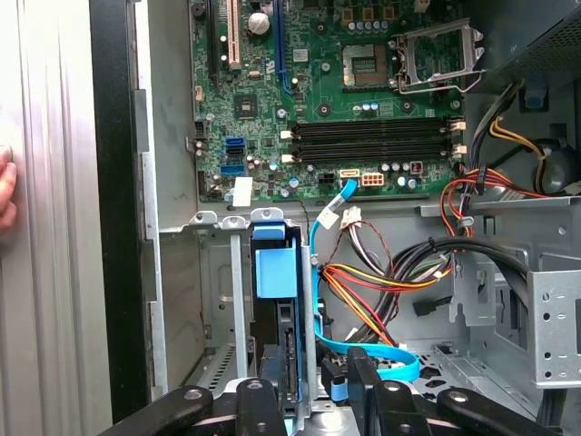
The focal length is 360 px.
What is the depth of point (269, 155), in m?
0.328
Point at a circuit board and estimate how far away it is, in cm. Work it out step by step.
Pixel: (333, 72)
Opposite edges: (193, 100), (460, 100)
Apparent span = 460 - 193 = 267 px
Physical span ~ 24.2 cm
Distance = focal length * physical span / apparent span = 360 * 24.2 / 267 = 32.6 cm
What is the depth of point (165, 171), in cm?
26.0
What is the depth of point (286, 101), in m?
0.328
